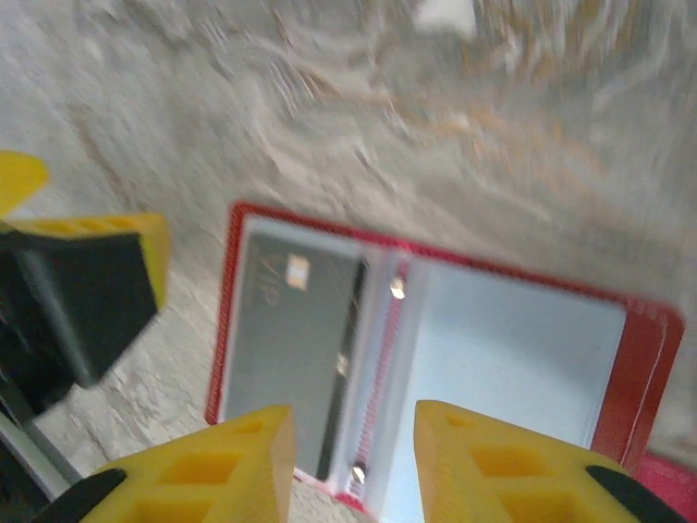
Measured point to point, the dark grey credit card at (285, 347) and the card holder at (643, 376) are 12.3 cm apart.
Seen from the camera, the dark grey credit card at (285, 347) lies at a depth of 17.6 cm.
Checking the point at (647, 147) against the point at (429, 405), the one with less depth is the point at (429, 405).
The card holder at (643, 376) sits 11.5 cm from the camera.
